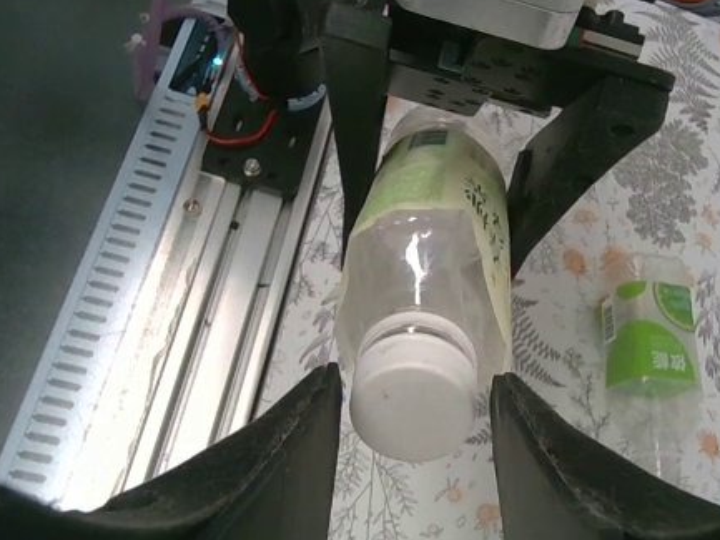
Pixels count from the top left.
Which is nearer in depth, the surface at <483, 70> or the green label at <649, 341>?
the surface at <483, 70>
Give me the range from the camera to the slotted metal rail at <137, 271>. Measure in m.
about 0.447 meters
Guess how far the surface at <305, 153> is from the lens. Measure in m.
about 0.498 meters
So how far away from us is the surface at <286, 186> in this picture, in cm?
about 48.4 centimeters
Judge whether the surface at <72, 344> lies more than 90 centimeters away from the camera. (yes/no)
no
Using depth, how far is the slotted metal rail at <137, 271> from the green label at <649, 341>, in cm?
about 35.0 centimeters
